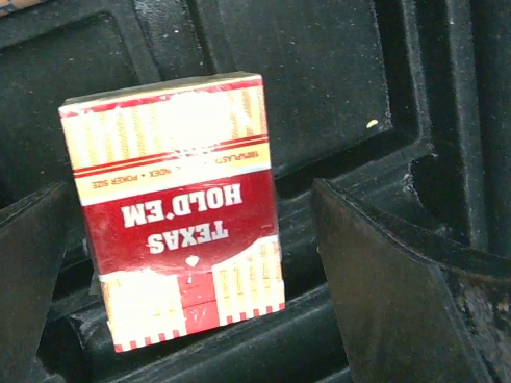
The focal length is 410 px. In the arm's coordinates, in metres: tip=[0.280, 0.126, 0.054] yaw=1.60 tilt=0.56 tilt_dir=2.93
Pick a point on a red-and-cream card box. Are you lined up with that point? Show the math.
Red-and-cream card box: pixel (172, 156)
Going straight down, the gripper lands at: (190, 189)
Gap right in the picture ≈ -0.007 m
Gap up in the picture ≈ 0.017 m
Picture right, in the arm's axes = (cos(yaw), sin(yaw)) = (cos(1.60), sin(1.60)) = (-0.029, 1.000)
Picture up, in the arm's axes = (-sin(yaw), cos(yaw)) = (-1.000, -0.029)
Move = gap right × picture right + gap up × picture up = -0.007 × (-0.029, 1.000) + 0.017 × (-1.000, -0.029) = (-0.017, -0.007) m
New position = tip + move = (0.280, 0.126) + (-0.017, -0.007) = (0.263, 0.119) m
Distance to move = √((-0.017)² + (-0.007)²) = 0.018 m
Lined up (within 0.02 m)? 0.018 < 0.02, so yes
